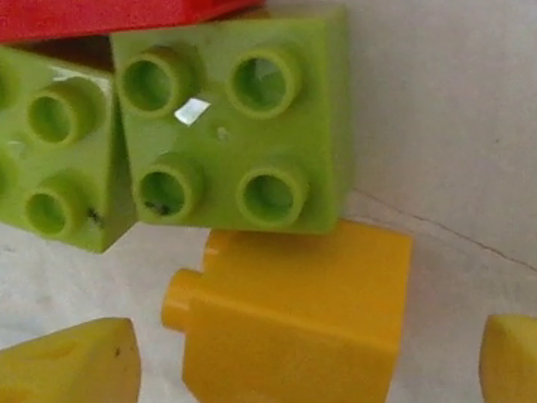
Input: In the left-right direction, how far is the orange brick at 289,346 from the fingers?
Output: Left by 0.3 cm.
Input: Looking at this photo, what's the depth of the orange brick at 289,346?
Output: Approximately 8.3 cm.
